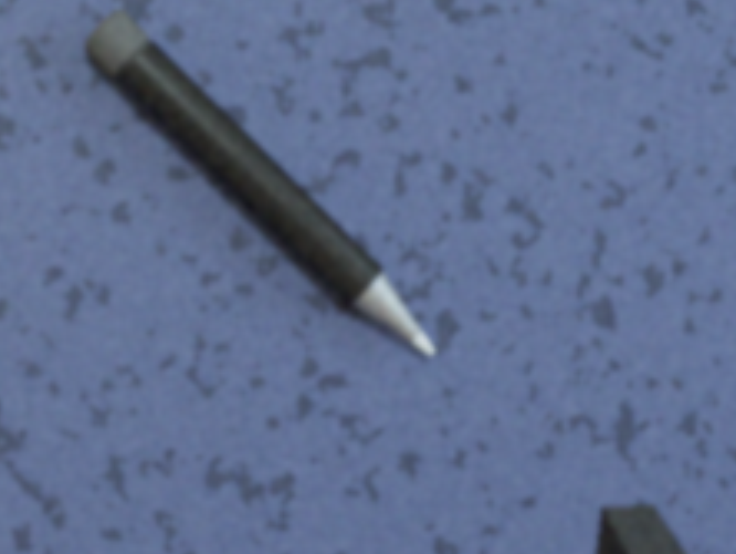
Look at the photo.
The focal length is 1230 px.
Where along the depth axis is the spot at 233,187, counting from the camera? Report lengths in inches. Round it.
roughly 9 in

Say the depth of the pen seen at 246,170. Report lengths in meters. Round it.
roughly 0.23 m

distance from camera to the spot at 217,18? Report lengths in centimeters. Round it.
roughly 24 cm

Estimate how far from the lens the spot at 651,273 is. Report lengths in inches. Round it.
roughly 10 in

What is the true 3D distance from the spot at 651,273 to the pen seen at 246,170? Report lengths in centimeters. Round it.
roughly 9 cm

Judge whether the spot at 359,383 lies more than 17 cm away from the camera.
yes

